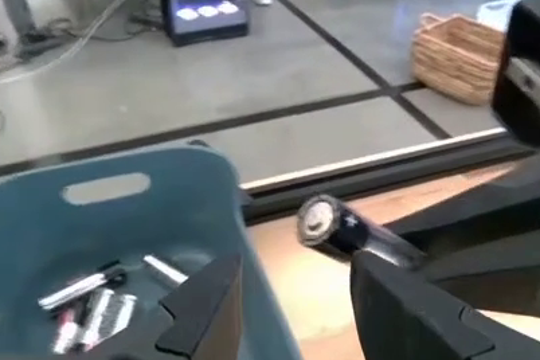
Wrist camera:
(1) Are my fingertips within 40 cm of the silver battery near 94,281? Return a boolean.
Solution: True
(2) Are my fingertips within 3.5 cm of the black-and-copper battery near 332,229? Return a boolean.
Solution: True
